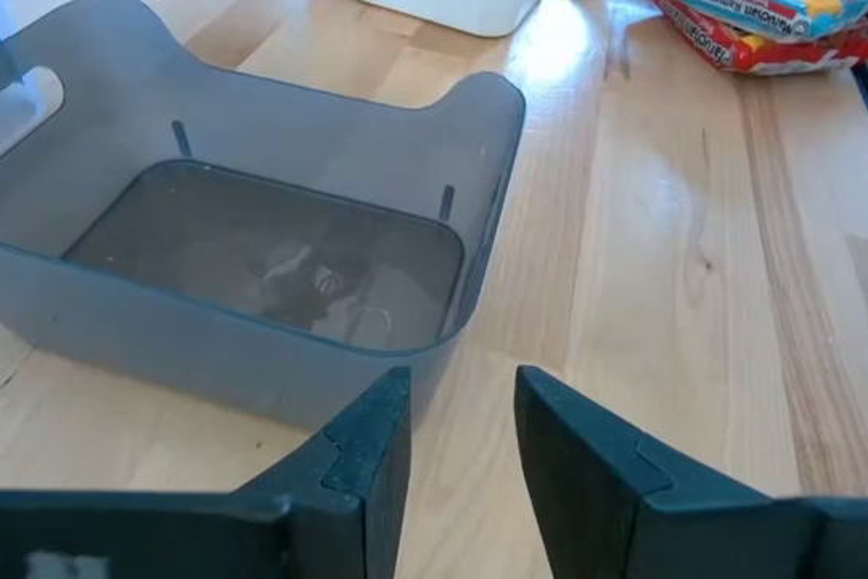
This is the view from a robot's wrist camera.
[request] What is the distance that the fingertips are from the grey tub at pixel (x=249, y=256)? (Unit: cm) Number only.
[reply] 16.5
